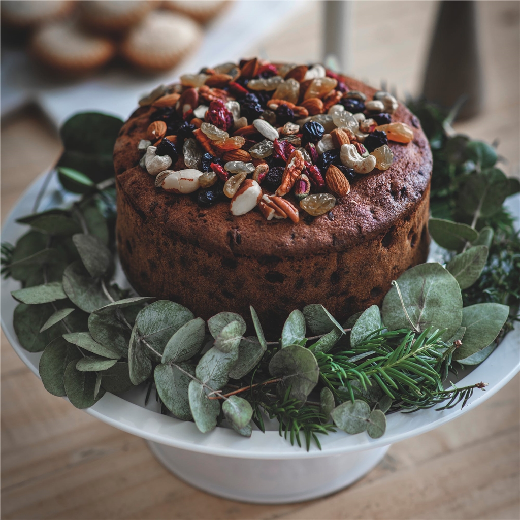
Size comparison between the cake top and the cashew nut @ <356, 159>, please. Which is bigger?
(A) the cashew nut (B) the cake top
(B) the cake top
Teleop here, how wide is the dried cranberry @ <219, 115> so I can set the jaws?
1.5 cm
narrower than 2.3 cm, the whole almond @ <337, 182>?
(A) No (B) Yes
(B) Yes
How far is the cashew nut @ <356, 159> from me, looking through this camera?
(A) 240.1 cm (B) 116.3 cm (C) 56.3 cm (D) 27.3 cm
(C) 56.3 cm
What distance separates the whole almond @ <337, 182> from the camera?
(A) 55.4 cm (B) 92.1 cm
(A) 55.4 cm
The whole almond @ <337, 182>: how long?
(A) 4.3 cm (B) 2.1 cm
(B) 2.1 cm
